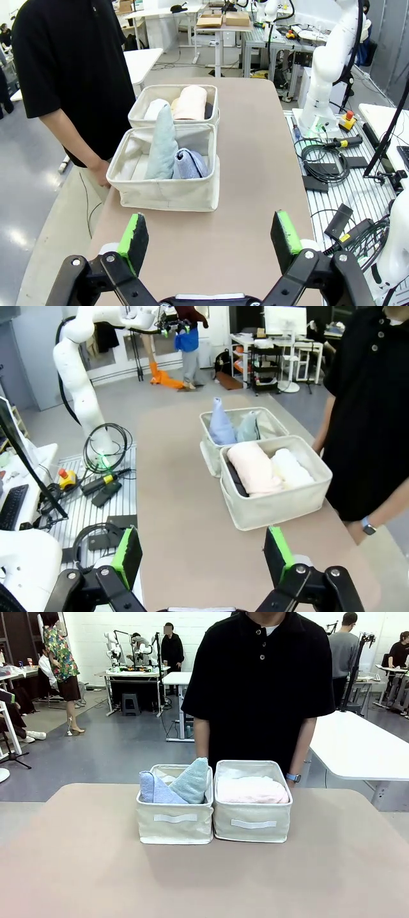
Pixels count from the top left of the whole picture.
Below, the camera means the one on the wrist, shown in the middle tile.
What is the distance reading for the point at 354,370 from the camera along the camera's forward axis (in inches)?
19.30

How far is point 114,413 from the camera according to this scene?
308.5 centimetres

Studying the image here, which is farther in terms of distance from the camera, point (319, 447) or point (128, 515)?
point (128, 515)

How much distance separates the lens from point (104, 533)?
31.03 inches

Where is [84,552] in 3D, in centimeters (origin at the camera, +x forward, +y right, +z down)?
(73.6, -44.8, 32.8)

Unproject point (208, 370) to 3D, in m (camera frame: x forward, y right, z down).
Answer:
(4.132, 0.057, -1.775)

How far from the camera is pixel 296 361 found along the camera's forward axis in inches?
122.53

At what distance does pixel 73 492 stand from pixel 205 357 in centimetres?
392.2

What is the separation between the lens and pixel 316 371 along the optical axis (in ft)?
11.272

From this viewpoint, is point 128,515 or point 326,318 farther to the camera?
point 326,318

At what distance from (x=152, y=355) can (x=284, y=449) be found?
3.580m

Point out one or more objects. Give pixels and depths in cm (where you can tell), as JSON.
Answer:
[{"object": "pink roll", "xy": [252, 469], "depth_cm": 60.3}, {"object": "dark grey roll", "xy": [233, 481]}]

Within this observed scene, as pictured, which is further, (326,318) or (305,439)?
(326,318)

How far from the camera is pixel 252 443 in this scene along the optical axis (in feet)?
2.279

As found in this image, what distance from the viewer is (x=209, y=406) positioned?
1.179 m

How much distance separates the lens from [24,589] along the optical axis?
278mm

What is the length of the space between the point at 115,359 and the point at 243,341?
8.008 ft

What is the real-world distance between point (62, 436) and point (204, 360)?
291.7cm
